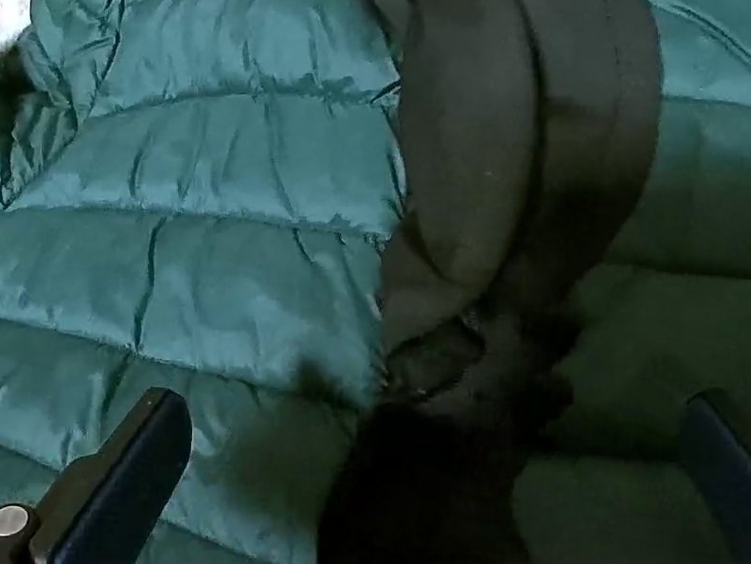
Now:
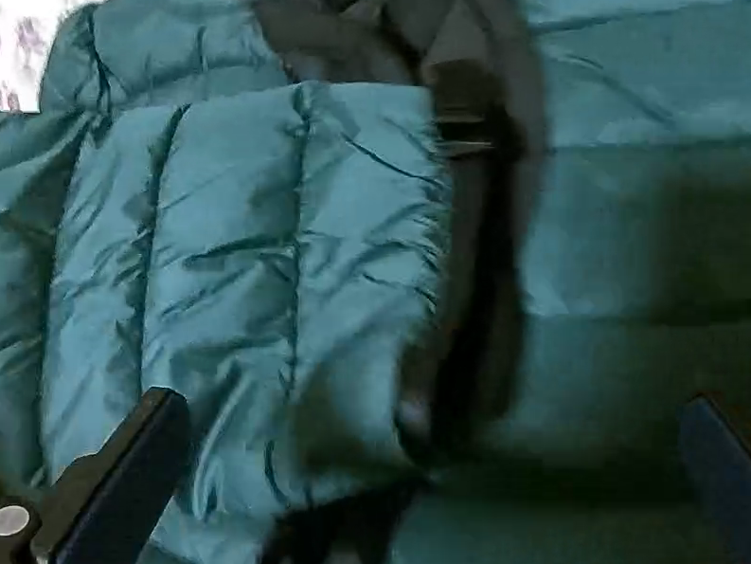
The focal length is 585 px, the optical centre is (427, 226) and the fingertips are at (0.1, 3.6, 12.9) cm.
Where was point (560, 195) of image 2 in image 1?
[670, 142]
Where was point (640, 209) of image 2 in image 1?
[749, 166]
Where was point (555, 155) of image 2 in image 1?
[664, 102]
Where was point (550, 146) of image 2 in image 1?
[660, 93]
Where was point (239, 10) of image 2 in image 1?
out of view
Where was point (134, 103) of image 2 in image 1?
[156, 3]
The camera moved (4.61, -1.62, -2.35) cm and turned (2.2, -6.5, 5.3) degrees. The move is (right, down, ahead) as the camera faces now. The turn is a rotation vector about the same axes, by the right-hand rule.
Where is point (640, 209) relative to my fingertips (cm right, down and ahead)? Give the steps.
In image 1: (749, 166)
Lens distortion: too large to triangulate
Depth by eye ≈ 16.3 cm
Right of the camera ≈ 6.2 cm
Down from the camera ≈ -0.5 cm
From the fingertips = (right, down, depth) - fingertips = (6.2, -0.5, 16.3) - (0.1, 3.6, 12.9) = (6.1, -4.1, 3.4) cm
Between the fingers? no
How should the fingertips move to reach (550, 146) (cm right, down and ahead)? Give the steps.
In image 1: (660, 93)
Lens distortion: too large to triangulate
Depth by eye ≈ 17.9 cm
Right of the camera = (x - centre x) · depth / focal length = (550 - 427) · 17.9 / 585 = 3.8 cm
Down from the camera = (y - centre y) · depth / focal length = (146 - 226) · 17.9 / 585 = -2.4 cm
From the fingertips = (right, down, depth) - fingertips = (3.8, -2.4, 17.9) - (0.1, 3.6, 12.9) = (3.7, -6.0, 5.0) cm
Between the fingers? no
